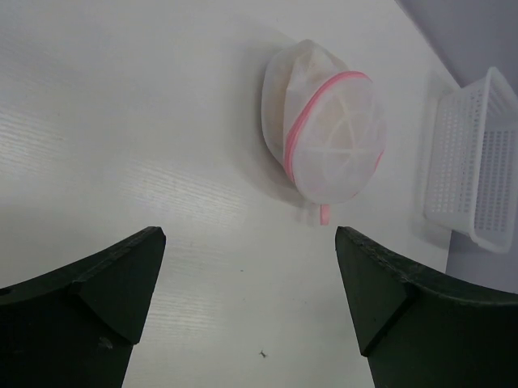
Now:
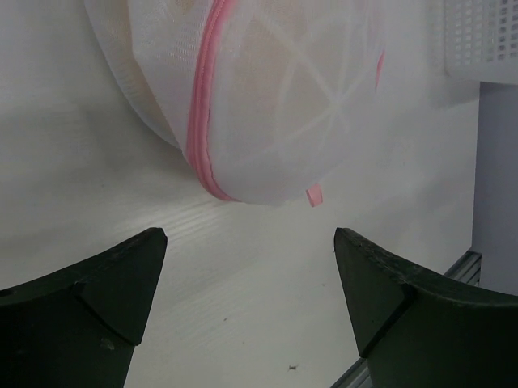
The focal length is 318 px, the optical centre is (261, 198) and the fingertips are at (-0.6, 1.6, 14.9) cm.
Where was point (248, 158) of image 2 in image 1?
[312, 148]
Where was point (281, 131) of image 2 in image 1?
[329, 144]
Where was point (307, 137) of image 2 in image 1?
[338, 157]
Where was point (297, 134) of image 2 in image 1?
[334, 151]
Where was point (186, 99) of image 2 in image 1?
[300, 110]
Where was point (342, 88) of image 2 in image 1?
[359, 145]
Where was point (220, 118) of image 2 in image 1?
[310, 122]
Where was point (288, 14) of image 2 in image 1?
[349, 99]
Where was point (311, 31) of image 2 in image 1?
[355, 111]
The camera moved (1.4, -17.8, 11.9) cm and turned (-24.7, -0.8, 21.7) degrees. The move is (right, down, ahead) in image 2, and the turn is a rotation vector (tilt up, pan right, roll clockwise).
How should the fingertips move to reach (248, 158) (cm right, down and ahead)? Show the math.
Same point in image 1: (312, 148)
Lens distortion: small
Corrected for the turn = (312, 148) rotated by (24.7, 0.8, -21.7) degrees = (271, -31)
Parallax in y = -31 - 158 = -189 px
Pixels from centre = -31 - 198 = -229 px
Depth = (focal length * move down - pixels from centre * move ahead) / parallax = (318 * (-17.8) - (-229) * 11.9) / (-189) = (-5660.4 - (-2725.1)) / (-189) = -2935.3 / (-189) = 15.5 cm
Right of the camera = (x - centre x) * depth / focal length = (248 - 261) * 15.5 / 318 = -0.6 cm
Down from the camera = (y - centre y) * depth / focal length = (158 - 198) * 15.5 / 318 = -1.9 cm
Offset = (right, down, depth) - fingertips = (-0.6, -1.9, 15.5) - (-0.6, 1.6, 14.9) = (0.0, -3.5, 0.6) cm
If I closed now, would that point be between the fingertips? no
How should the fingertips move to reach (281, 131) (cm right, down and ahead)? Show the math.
Same point in image 1: (329, 144)
Lens distortion: small
Corrected for the turn = (329, 144) rotated by (24.7, 0.8, -21.7) degrees = (289, -46)
Parallax in y = -46 - 131 = -177 px
Pixels from centre = -46 - 198 = -244 px
Depth = (focal length * move down - pixels from centre * move ahead) / parallax = (318 * (-17.8) - (-244) * 11.9) / (-177) = (-5660.4 - (-2903.6)) / (-177) = -2756.8 / (-177) = 15.6 cm
Right of the camera = (x - centre x) * depth / focal length = (281 - 261) * 15.6 / 318 = 1.0 cm
Down from the camera = (y - centre y) * depth / focal length = (131 - 198) * 15.6 / 318 = -3.3 cm
Offset = (right, down, depth) - fingertips = (1.0, -3.3, 15.6) - (-0.6, 1.6, 14.9) = (1.6, -4.9, 0.7) cm
If I closed now, would that point be between the fingertips? no
